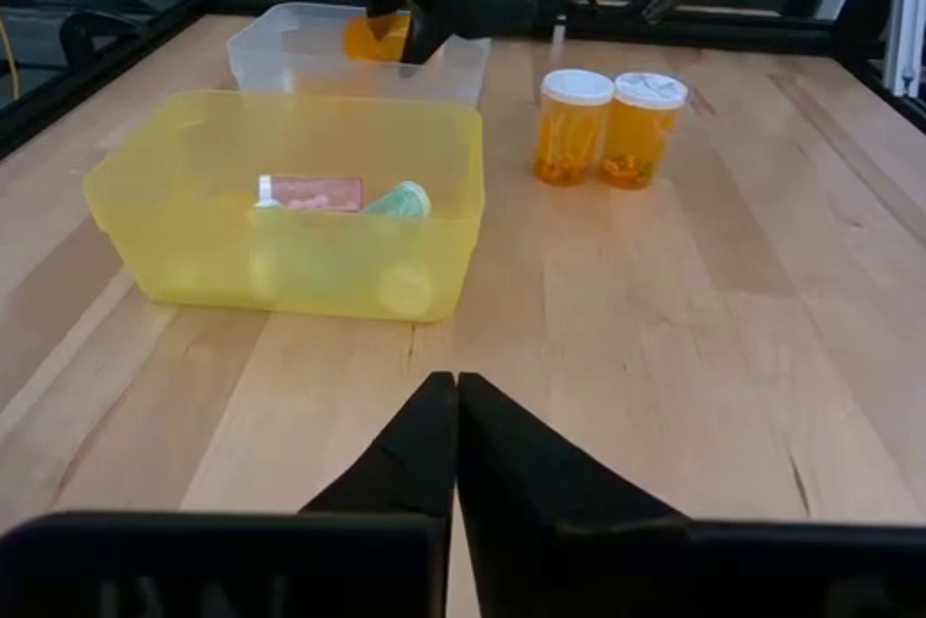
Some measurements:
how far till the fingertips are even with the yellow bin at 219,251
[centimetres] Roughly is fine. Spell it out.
Seventeen centimetres.

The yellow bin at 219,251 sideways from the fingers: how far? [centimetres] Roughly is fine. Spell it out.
Left by ten centimetres.

